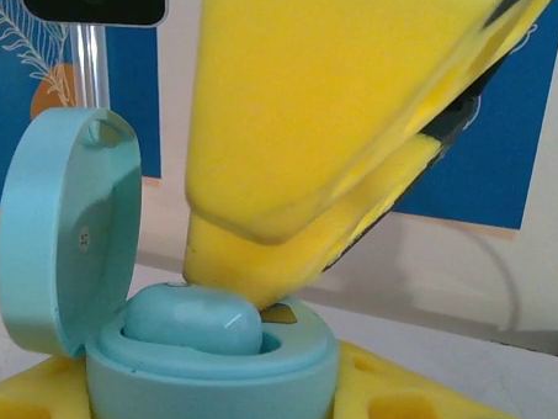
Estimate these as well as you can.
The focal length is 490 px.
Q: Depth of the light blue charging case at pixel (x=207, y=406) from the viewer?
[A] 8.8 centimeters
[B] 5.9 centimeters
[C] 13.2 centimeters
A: [B]
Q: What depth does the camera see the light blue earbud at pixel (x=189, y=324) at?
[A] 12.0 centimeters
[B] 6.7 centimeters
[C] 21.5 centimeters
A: [B]
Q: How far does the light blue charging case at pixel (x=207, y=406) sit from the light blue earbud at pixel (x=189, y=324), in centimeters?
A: 1.1 centimeters
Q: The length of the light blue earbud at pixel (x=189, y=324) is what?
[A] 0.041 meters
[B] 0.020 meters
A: [B]
